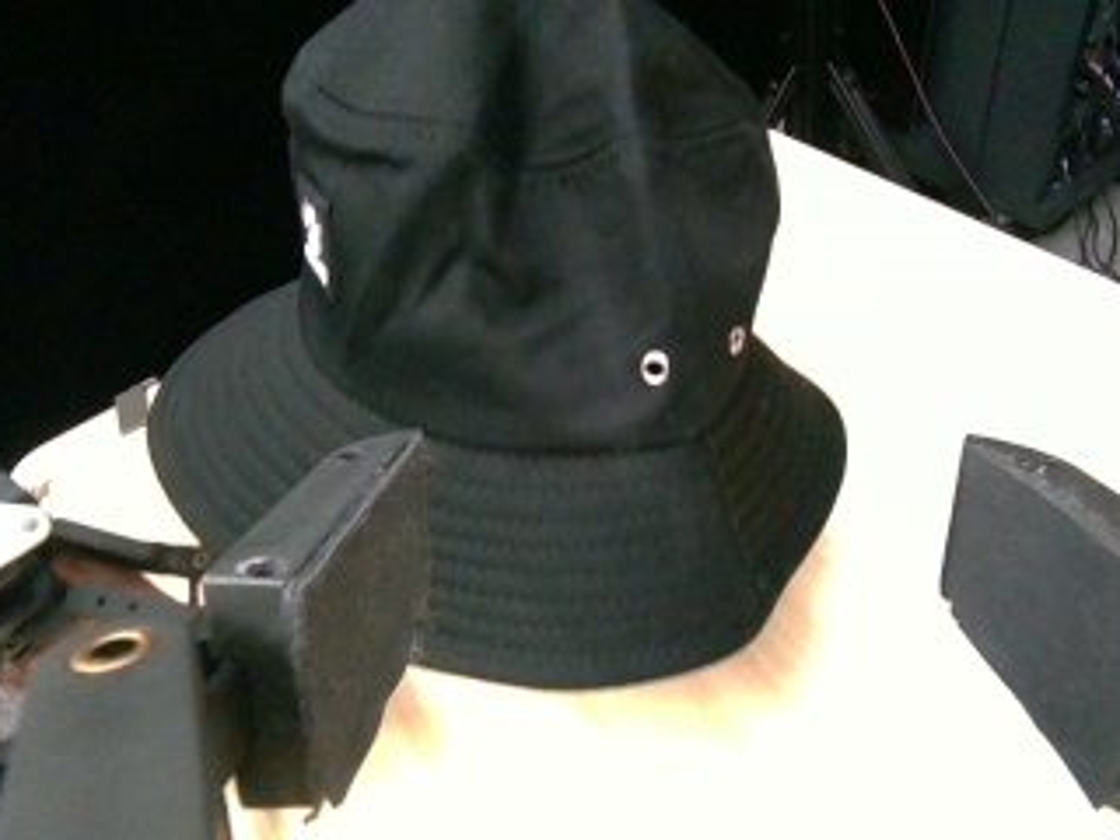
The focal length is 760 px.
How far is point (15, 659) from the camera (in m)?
0.260
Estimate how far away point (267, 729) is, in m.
0.066
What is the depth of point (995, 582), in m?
0.090
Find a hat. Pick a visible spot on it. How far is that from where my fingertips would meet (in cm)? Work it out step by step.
Where the fingertips would meet: at (671, 464), depth ≈ 11.2 cm
Hat: at (537, 173), depth ≈ 21.1 cm
Ahead = object depth - fingertip depth = 21.1 - 11.2 = 9.9 cm
Right of the fingertips ≈ -2.9 cm
Down from the fingertips ≈ -7.5 cm
Distance = √(ahead² + right² + down²) = √(9.9² + (-2.9)² + (-7.5)²) = 12.8 cm
